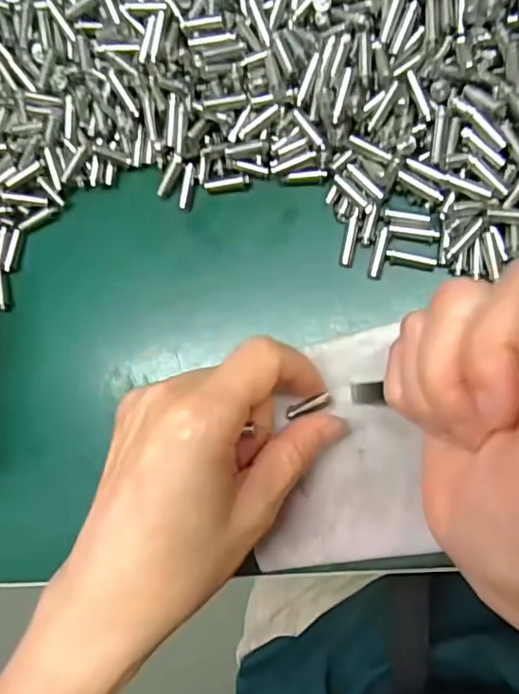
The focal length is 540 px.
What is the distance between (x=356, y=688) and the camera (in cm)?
30.6

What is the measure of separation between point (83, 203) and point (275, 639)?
313mm

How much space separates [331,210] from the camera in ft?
0.774

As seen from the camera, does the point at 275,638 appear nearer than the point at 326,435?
No

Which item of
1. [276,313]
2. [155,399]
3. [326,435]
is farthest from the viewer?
[276,313]

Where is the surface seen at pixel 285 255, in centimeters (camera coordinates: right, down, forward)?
(1.2, -4.2, 24.4)

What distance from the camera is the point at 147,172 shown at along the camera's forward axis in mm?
263

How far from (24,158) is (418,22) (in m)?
0.191

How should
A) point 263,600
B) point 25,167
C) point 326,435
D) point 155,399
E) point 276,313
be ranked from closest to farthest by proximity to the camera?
point 155,399 < point 326,435 < point 276,313 < point 25,167 < point 263,600

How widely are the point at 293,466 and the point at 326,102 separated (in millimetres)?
149

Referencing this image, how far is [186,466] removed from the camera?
0.560 ft

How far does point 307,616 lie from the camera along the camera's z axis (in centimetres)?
37.6

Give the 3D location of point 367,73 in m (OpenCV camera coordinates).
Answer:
(0.045, -0.113, 0.220)

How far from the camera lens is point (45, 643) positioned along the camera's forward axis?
7.22 inches

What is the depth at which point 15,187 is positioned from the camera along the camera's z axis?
0.892 ft

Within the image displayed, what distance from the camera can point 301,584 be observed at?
393 mm

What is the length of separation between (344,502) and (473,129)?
0.157m

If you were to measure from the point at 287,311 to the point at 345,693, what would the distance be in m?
0.229

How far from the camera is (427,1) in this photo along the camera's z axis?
213 millimetres

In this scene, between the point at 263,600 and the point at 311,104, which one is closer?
the point at 311,104

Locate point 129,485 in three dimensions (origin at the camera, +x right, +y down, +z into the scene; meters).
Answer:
(-0.042, 0.045, 0.178)

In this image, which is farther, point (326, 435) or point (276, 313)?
point (276, 313)
